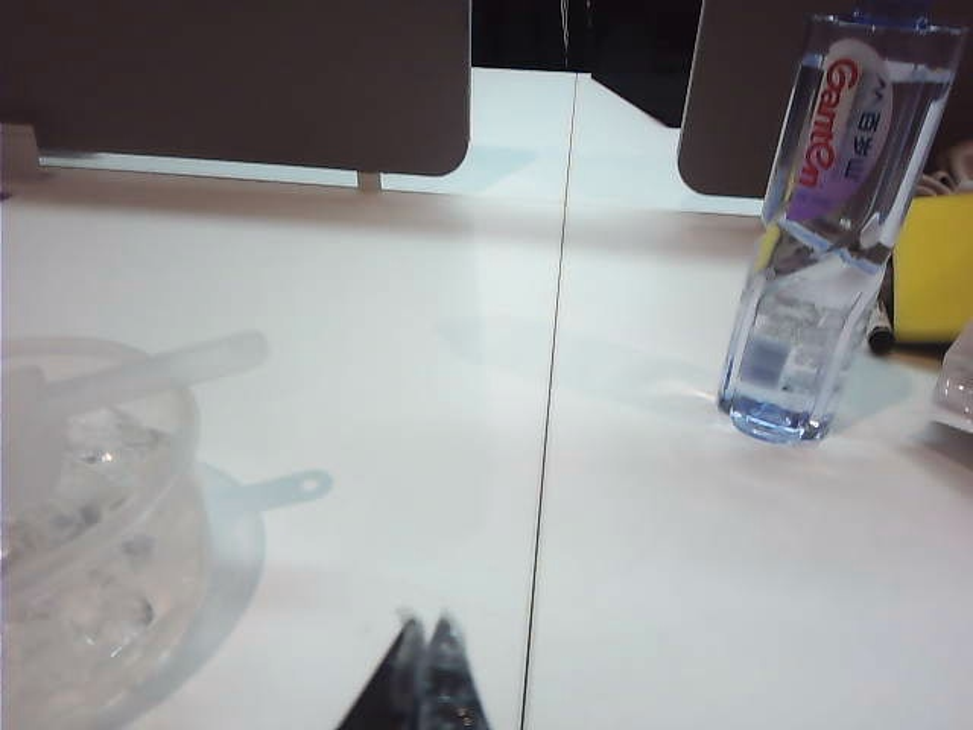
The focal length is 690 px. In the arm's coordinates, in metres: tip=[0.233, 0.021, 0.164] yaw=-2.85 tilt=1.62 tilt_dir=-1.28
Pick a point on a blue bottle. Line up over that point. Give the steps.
Blue bottle: pixel (876, 69)
Spot straight below the gripper: below the image
Gap right in the image ≈ 0.155 m
Gap up in the image ≈ 0.238 m
Image right, in the arm's axes = (cos(yaw), sin(yaw)) = (cos(-2.85), sin(-2.85)) = (-0.958, -0.287)
Image up, in the arm's axes = (-sin(yaw), cos(yaw)) = (0.287, -0.958)
Move = gap right × image right + gap up × image up = 0.155 × (-0.958, -0.287) + 0.238 × (0.287, -0.958) = (-0.080, -0.272) m
New position = tip + move = (0.233, 0.021) + (-0.080, -0.272) = (0.153, -0.251) m
Distance to move = √((-0.080)² + (-0.272)²) = 0.284 m
Lined up to begin with (within 0.02 m)? 0.284 ≥ 0.02, so no
